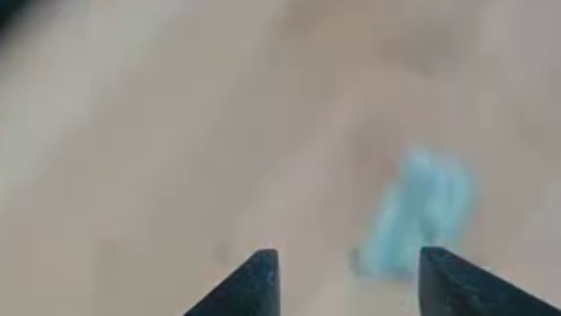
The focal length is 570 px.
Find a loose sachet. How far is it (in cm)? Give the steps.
Position in the image: (415, 212)
Edge pixels: (389, 278), (451, 157)
Size in the image = √((451 - 389)² + (278 - 157)²) = 136 px
True size ≈ 5.7 cm
Distance = focal length × true size / size in the image = 570 × 5.7 / 136 = 23.9 cm
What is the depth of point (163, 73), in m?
0.279
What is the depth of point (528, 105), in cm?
24.2
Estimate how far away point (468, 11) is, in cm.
26.2
